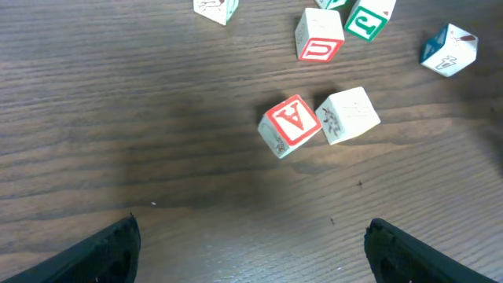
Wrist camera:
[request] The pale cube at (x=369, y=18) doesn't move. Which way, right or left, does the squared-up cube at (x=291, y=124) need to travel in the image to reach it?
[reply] Right.
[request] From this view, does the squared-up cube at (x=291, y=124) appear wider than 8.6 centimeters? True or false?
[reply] False.
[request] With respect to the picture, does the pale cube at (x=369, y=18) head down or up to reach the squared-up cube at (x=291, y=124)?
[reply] Down.
